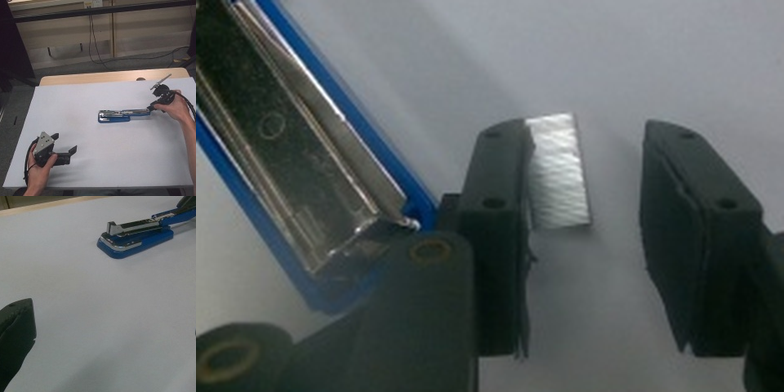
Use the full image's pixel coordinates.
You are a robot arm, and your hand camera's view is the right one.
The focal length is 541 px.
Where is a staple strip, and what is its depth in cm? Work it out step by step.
Position in the image: (561, 169)
Edges: (551, 115), (561, 226)
Size in the image = √((561 - 551)² + (226 - 115)²) = 111 px
Real size ≈ 2.5 cm
Distance = focal length × real size / size in the image = 541 × 2.5 / 111 = 12.2 cm
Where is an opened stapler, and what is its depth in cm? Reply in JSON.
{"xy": [249, 102], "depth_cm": 9.2}
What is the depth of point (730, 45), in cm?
12.4
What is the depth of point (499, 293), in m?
0.072
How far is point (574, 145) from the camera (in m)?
0.119
